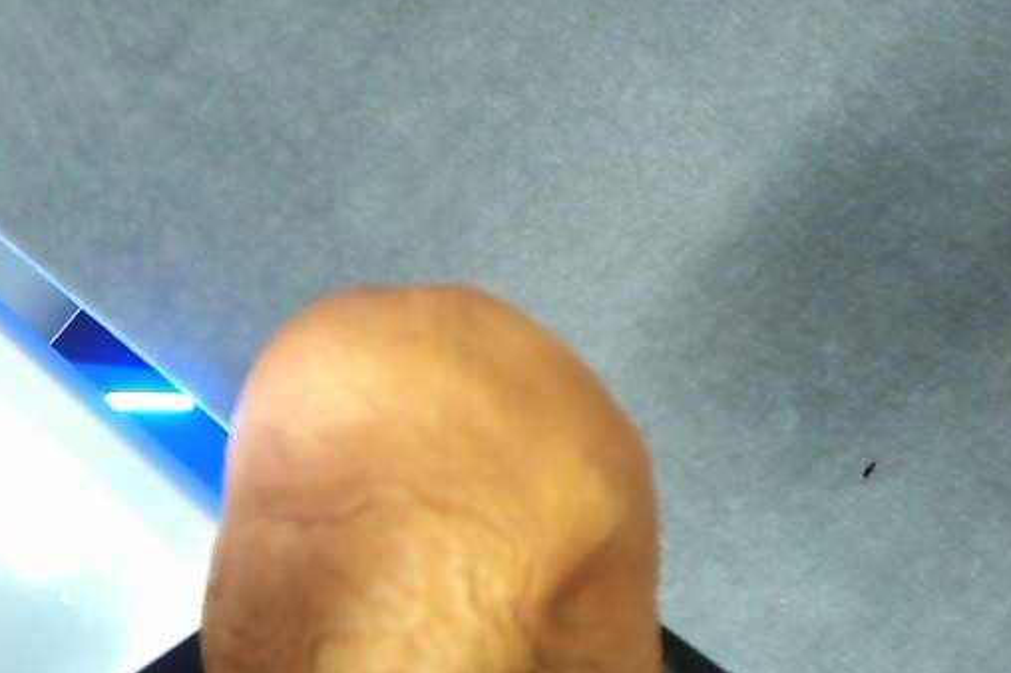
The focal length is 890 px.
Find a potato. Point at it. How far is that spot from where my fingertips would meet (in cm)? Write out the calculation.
Where the fingertips would meet: at (444, 628), depth ≈ 13.4 cm
Potato: at (430, 618), depth ≈ 8.5 cm
Ahead = object depth − fingertip depth = 8.5 − 13.4 = -4.9 cm
Right of the fingertips ≈ -0.1 cm
Down from the fingertips ≈ -1.0 cm
Distance = √(ahead² + right² + down²) = √((-4.9)² + (-0.1)² + (-1.0)²) = 5.0 cm
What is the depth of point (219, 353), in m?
0.30
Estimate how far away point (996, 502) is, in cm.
29.2
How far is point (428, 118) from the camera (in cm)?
28.5
